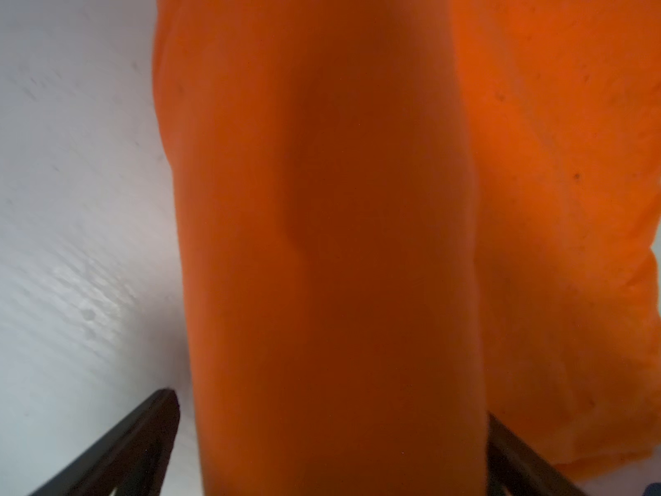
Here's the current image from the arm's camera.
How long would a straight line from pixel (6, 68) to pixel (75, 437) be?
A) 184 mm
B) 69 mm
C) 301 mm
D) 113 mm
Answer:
D)
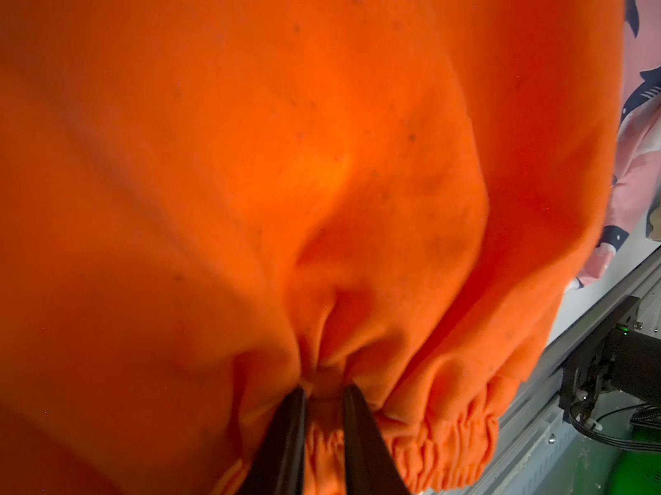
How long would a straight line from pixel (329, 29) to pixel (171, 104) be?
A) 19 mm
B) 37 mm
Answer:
B)
